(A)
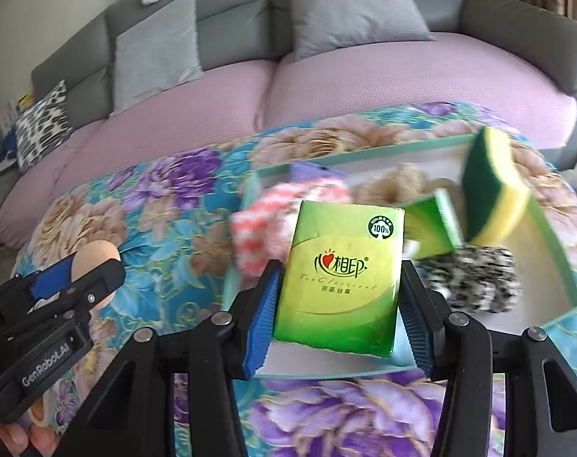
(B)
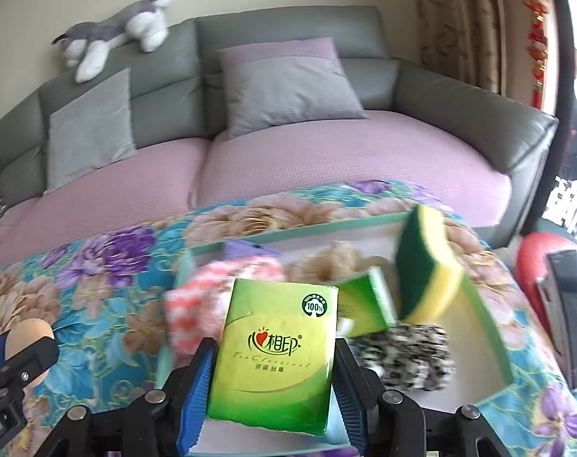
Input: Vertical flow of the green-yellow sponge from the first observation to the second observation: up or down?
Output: Down
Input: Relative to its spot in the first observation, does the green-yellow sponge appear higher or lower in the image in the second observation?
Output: Lower
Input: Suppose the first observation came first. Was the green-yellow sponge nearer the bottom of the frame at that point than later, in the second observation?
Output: No
